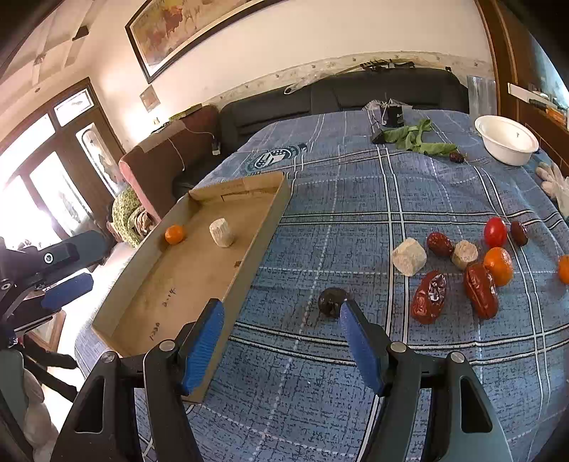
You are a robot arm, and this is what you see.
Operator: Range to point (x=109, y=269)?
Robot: 206.5 cm.
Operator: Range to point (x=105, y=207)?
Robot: 237.9 cm.
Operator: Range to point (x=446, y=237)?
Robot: 16.4 cm.
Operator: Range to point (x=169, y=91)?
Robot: 164.8 cm.
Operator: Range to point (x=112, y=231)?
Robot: 217.3 cm.
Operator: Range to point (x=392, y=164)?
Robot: 29.4 cm.
